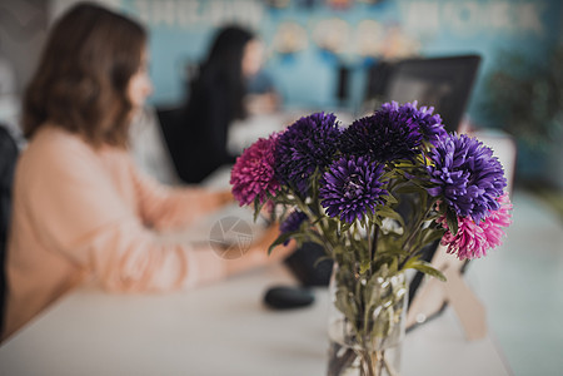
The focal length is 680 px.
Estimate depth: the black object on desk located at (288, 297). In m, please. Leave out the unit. 1.19
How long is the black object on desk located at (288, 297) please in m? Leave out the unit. 0.09
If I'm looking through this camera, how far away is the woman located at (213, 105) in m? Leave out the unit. 2.84
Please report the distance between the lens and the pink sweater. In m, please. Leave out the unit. 1.28
